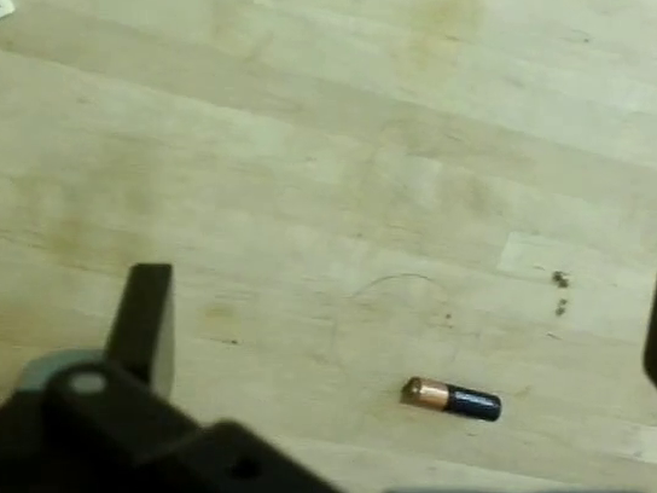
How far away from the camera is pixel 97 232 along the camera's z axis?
0.40m

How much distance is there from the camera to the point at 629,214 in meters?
0.46

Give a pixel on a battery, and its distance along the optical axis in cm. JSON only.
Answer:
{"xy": [452, 399], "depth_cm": 47.0}

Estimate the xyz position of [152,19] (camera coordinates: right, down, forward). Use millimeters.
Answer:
(-75, -96, 367)

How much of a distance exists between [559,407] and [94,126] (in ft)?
0.96

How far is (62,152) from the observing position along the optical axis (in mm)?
382

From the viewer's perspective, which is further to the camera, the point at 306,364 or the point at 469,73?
the point at 306,364

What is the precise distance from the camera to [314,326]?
0.45 metres

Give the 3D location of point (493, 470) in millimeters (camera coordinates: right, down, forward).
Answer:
(90, 124, 511)

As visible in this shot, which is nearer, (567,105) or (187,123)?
(187,123)

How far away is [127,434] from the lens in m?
0.10

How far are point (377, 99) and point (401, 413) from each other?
6.86 inches

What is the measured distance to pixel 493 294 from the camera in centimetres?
46.2

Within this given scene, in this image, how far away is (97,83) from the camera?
373mm

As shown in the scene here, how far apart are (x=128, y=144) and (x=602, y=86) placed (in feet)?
0.73

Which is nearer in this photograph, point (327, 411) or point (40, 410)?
point (40, 410)

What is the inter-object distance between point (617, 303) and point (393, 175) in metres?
0.15

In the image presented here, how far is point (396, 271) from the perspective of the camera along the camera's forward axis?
0.44m
